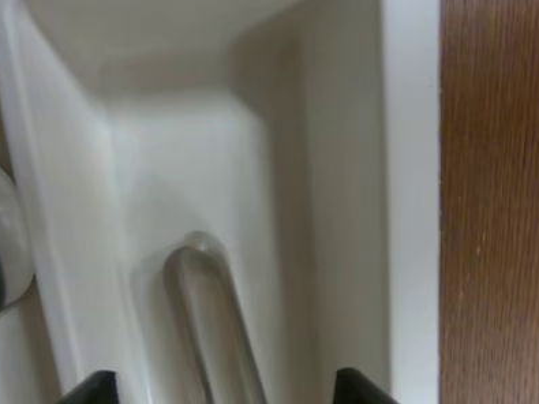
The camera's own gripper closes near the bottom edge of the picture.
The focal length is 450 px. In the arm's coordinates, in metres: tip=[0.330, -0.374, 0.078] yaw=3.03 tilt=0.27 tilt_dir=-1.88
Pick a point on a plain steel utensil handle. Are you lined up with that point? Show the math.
Plain steel utensil handle: pixel (198, 281)
Spot straight below the gripper: (217, 282)
Gap right in the picture ~ -0.007 m
Gap up in the picture ~ 0.000 m
Picture right, in the arm's axes = (cos(yaw), sin(yaw)) = (cos(3.03), sin(3.03)) = (-0.994, 0.111)
Picture up, in the arm's axes = (-sin(yaw), cos(yaw)) = (-0.111, -0.994)
Move = gap right * picture right + gap up * picture up = -0.007 * (-0.994, 0.111) + 0.000 * (-0.111, -0.994) = (0.007, -0.001) m
New position = tip + move = (0.330, -0.374) + (0.007, -0.001) = (0.337, -0.375) m
Distance to move = sqrt(0.007**2 + (-0.001)**2) = 0.007 m
Lined up (within 0.02 m)? 0.007 < 0.02, so yes
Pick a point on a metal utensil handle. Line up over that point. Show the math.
Metal utensil handle: pixel (202, 250)
Spot straight below the gripper: (217, 282)
Gap right in the picture ~ -0.005 m
Gap up in the picture ~ 0.012 m
Picture right, in the arm's axes = (cos(yaw), sin(yaw)) = (cos(3.03), sin(3.03)) = (-0.994, 0.111)
Picture up, in the arm's axes = (-sin(yaw), cos(yaw)) = (-0.111, -0.994)
Move = gap right * picture right + gap up * picture up = -0.005 * (-0.994, 0.111) + 0.012 * (-0.111, -0.994) = (0.004, -0.012) m
New position = tip + move = (0.330, -0.374) + (0.004, -0.012) = (0.334, -0.386) m
Distance to move = sqrt(0.004**2 + (-0.012)**2) = 0.013 m
Lined up to begin with (within 0.02 m)? 0.013 < 0.02, so yes
